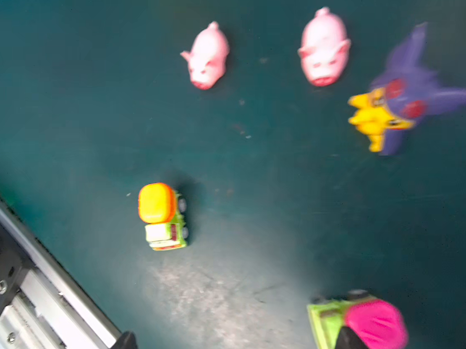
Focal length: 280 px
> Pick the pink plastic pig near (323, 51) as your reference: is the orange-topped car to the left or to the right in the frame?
Left
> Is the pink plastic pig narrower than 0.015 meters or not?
No
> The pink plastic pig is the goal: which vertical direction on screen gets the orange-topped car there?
Up
